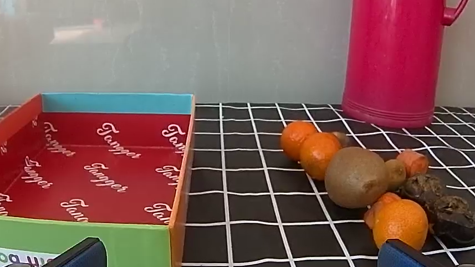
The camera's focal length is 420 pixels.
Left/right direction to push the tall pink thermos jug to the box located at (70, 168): left.
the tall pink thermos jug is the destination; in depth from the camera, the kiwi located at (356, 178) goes farther
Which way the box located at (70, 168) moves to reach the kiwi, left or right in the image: right.
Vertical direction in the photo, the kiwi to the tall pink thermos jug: up.
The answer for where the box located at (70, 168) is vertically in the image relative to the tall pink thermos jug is down.
